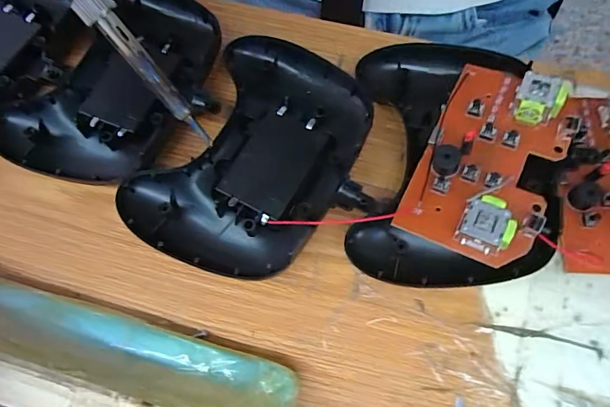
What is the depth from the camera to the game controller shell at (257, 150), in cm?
21.4
